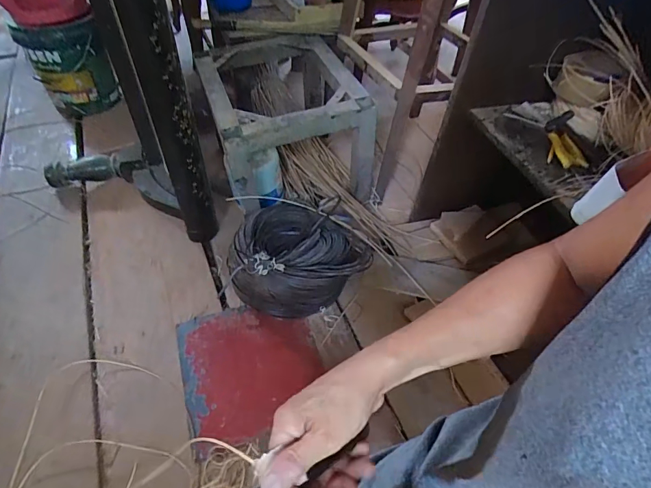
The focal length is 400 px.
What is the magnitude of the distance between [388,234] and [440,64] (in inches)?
37.05

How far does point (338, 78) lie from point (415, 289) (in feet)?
2.019

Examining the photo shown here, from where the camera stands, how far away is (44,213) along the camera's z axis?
3.864 ft

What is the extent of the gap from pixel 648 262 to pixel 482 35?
29.97 inches

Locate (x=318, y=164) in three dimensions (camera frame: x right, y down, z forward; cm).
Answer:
(-2.0, -24.7, 124.6)

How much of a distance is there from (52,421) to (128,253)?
464mm

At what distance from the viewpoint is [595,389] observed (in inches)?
8.78

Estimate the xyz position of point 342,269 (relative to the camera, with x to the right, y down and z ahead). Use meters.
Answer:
(0.037, 0.056, 0.898)

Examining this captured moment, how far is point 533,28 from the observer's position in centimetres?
85.4

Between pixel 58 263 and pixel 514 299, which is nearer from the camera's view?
pixel 514 299

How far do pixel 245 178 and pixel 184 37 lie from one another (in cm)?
135.3

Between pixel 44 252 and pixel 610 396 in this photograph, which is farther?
pixel 44 252

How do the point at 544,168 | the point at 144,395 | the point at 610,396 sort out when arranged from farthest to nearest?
the point at 144,395
the point at 544,168
the point at 610,396

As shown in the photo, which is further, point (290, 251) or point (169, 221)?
point (169, 221)

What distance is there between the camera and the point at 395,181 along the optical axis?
131.0 cm

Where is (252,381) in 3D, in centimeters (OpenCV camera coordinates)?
(-16.2, 30.4, 89.3)

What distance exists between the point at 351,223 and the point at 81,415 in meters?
0.728

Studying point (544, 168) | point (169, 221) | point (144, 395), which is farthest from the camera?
point (169, 221)

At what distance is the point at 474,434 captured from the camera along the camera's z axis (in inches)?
15.95

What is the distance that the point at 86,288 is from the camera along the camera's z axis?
3.457ft

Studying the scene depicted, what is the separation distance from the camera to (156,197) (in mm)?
1207

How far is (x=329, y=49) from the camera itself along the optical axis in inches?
46.00

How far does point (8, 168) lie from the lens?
129.6 cm
